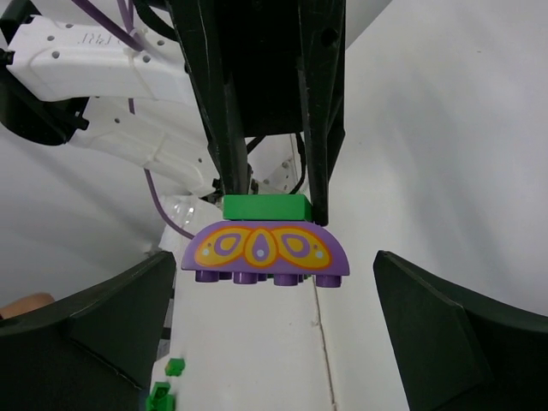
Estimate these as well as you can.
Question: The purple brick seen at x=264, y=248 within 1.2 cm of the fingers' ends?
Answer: No.

